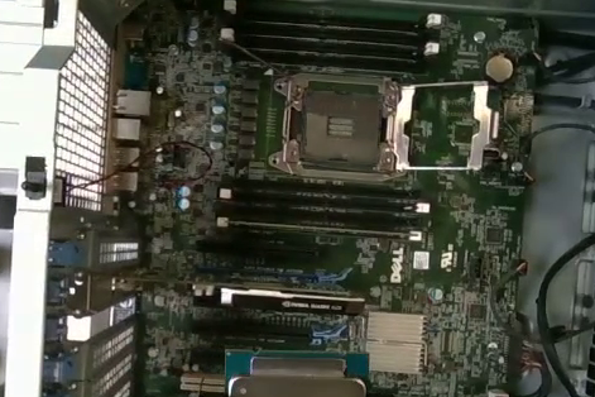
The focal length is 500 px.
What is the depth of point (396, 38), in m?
0.36
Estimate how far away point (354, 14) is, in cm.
36.7
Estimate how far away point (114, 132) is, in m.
0.34
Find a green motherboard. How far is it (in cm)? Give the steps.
Position in the image: (417, 243)
Endpoints: (135, 209), (521, 224)
Size in pixels = sqrt((521 - 135)**2 + (224 - 209)**2) = 386 px
Actual size ~ 29.0 cm
Distance from the camera = focal length * actual size / size in pixels = 500 * 29.0 / 386 = 37.6 cm
